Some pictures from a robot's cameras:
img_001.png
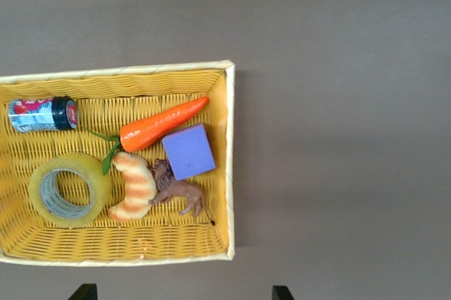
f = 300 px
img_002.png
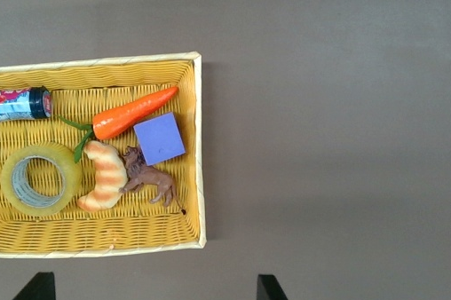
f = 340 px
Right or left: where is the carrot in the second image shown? Left.
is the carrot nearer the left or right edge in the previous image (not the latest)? Left.
